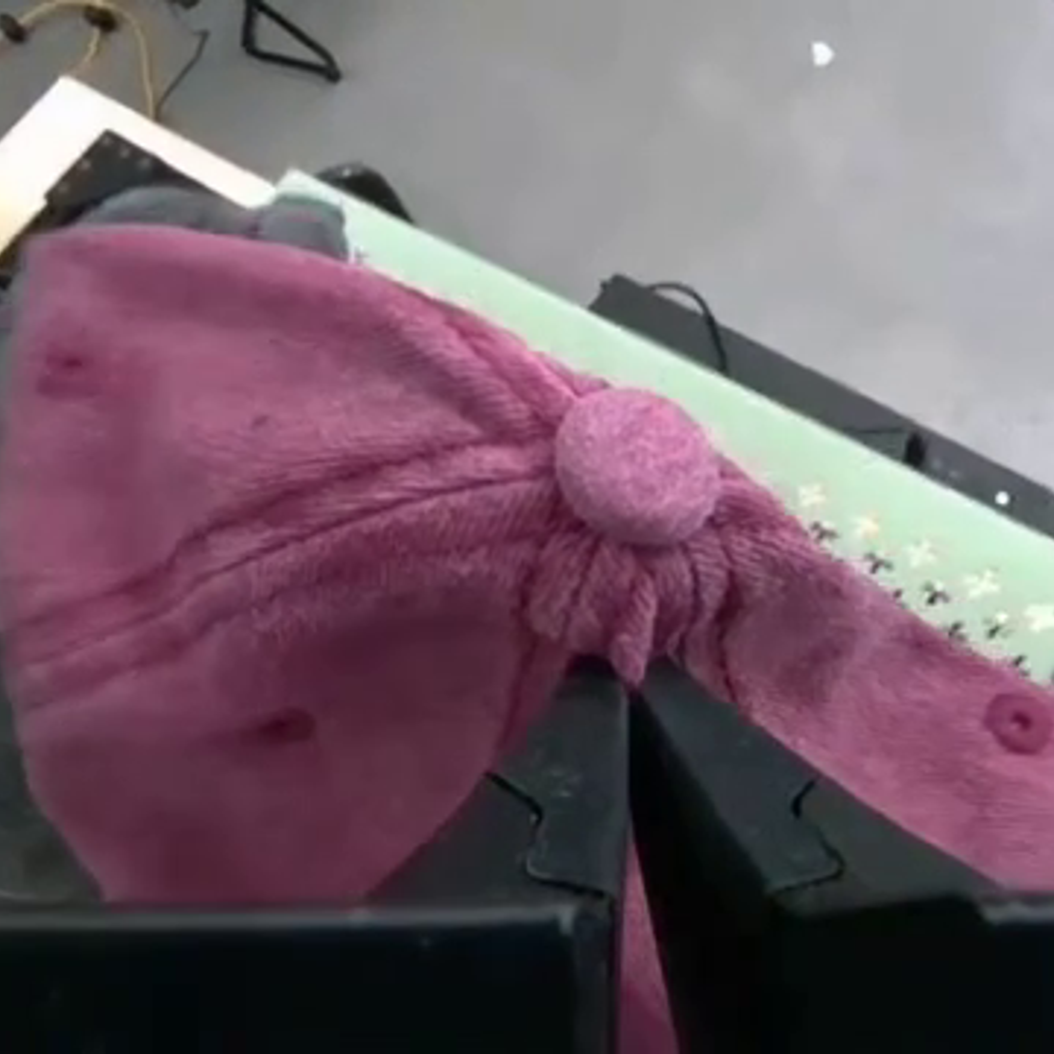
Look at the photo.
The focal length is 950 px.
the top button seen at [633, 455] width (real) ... 2 cm
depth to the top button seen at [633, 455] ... 11 cm
